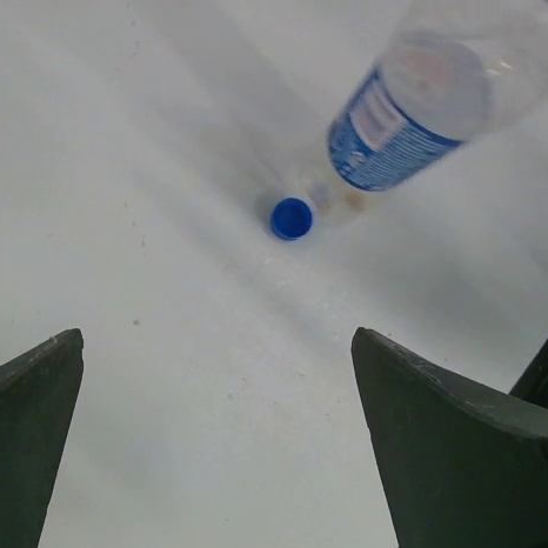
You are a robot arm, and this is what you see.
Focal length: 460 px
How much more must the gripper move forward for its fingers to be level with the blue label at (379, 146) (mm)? In the pointing direction, the distance still to close between the jaws and the blue label at (379, 146) is 128 millimetres.
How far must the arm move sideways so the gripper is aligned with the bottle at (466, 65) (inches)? I need to move sideways to line up with the bottle at (466, 65), and the move is 3.9 inches right.
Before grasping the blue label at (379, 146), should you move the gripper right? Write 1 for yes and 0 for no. 1
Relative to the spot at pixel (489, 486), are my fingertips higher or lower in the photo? The fingertips are higher in the photo.
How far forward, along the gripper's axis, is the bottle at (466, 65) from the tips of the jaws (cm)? Looking down the gripper's axis, the fingertips are behind the bottle at (466, 65) by 9.9 centimetres.
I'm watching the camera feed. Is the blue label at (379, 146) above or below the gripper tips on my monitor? In the photo, the blue label at (379, 146) is above the gripper tips.
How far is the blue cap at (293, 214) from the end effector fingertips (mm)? The Euclidean distance from the gripper fingertips to the blue cap at (293, 214) is 211 millimetres.
